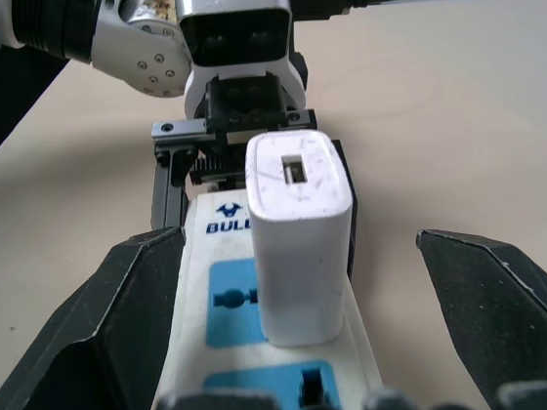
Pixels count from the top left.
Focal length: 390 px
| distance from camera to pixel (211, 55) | 16cm |
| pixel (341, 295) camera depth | 11cm |
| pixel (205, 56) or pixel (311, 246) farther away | pixel (205, 56) |
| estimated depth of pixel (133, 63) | 22cm |
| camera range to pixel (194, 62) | 17cm |
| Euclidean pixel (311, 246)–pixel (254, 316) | 4cm |
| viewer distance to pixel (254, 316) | 12cm |
